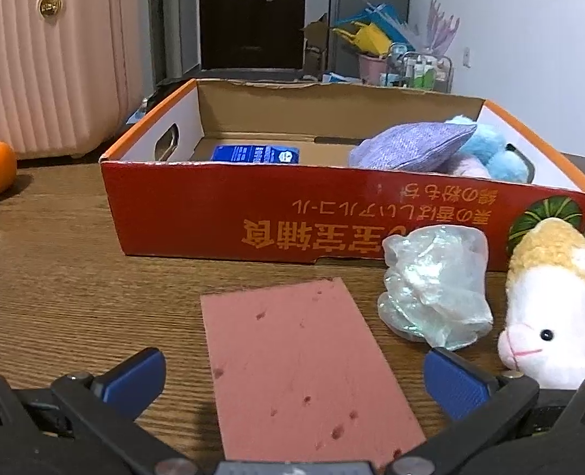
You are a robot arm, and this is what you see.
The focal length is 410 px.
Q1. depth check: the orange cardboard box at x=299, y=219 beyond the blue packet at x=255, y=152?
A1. Nope.

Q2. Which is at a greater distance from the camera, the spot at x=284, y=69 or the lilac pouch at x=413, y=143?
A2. spot at x=284, y=69

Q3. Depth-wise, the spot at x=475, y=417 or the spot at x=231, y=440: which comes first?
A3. spot at x=475, y=417

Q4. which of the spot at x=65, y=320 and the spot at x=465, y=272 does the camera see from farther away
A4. spot at x=65, y=320

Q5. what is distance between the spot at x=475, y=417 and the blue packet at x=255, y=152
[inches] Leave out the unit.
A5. 11.7

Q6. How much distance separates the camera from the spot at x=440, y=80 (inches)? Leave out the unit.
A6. 69.0

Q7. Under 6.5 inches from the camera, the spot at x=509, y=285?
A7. Nope.

